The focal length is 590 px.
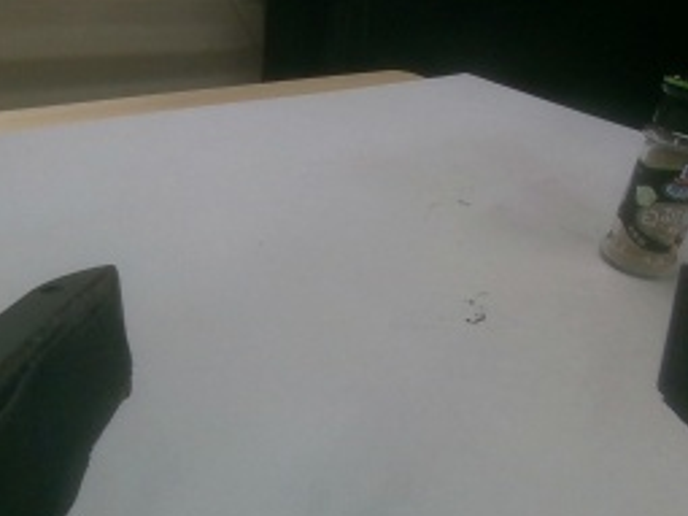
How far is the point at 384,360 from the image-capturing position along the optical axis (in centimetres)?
23.9

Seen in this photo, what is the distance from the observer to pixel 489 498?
0.188 metres

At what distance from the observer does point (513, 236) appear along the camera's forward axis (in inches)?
13.92

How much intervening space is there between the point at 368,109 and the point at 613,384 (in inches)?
14.17

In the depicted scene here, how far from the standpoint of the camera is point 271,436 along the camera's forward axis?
197mm

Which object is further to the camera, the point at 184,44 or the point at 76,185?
the point at 184,44

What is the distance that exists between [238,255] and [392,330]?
0.289ft

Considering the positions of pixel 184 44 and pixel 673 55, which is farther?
pixel 184 44

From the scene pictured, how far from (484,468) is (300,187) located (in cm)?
22.1

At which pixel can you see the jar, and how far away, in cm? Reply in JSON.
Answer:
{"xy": [675, 176], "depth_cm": 30.9}

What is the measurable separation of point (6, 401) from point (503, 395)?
19.8 centimetres

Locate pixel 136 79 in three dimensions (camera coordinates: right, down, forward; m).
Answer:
(-0.575, -0.493, 1.603)

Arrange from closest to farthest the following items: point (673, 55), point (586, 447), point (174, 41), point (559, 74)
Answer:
point (586, 447) < point (673, 55) < point (559, 74) < point (174, 41)

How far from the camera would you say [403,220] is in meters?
0.351

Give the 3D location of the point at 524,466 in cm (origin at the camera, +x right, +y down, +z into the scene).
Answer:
(6.2, 7.1, 20.2)

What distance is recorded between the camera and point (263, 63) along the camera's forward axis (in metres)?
1.903

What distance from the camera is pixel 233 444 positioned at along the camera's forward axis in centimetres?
19.2

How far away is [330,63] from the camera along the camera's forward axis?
1.537 meters
